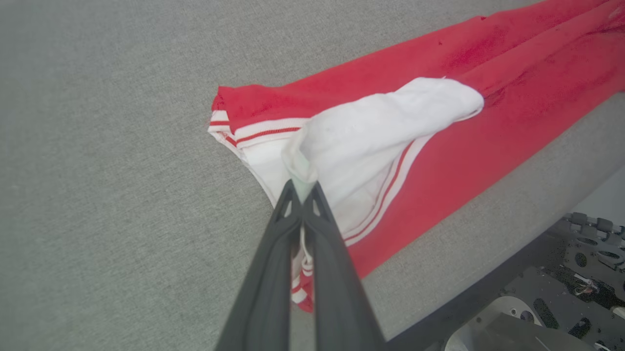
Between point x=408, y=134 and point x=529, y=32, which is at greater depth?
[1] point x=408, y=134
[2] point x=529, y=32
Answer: [2]
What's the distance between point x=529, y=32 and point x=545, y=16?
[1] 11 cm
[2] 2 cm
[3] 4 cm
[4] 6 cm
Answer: [3]
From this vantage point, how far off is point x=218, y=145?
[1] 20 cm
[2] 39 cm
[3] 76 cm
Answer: [1]
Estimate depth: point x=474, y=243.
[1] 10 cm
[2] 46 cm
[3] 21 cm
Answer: [3]
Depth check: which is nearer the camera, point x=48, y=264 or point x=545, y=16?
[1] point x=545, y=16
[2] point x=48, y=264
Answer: [2]
